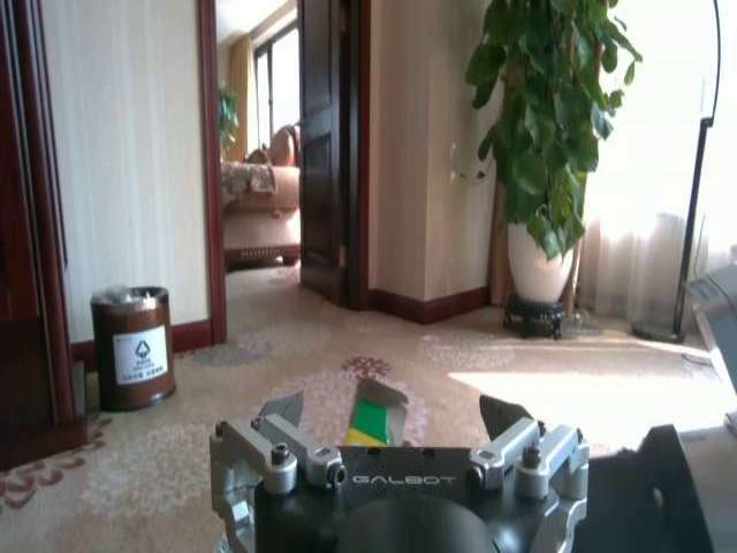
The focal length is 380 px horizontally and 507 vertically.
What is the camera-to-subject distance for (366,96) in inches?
84.70

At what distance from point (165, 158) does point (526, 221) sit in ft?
5.299

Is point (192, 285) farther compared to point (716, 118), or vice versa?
point (716, 118)

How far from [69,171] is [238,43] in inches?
189.45

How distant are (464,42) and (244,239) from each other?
7.464 feet

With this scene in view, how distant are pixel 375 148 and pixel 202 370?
4.395 ft

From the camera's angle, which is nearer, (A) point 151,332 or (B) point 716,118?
(A) point 151,332

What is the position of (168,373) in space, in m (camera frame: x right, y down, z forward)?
(-0.697, 0.240, 1.268)

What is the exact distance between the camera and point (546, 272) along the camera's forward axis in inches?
70.94

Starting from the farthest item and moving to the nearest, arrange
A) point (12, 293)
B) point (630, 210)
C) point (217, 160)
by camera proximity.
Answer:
point (630, 210) > point (217, 160) > point (12, 293)

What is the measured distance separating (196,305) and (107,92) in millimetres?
709

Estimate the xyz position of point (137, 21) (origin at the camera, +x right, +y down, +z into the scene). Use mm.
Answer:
(-906, -745, 1426)

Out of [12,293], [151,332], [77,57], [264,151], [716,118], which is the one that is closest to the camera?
[12,293]

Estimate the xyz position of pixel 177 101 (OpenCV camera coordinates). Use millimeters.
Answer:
(-812, -555, 1545)

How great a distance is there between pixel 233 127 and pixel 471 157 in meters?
4.395

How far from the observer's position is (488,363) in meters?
1.551

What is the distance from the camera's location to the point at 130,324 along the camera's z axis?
3.784ft

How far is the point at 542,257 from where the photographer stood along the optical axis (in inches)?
69.88

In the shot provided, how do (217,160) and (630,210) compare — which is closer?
(217,160)

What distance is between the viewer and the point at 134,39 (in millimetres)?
1425

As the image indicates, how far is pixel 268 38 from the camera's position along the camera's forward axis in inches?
210.20

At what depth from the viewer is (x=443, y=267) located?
7.010 feet

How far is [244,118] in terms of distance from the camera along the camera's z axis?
560.6 cm
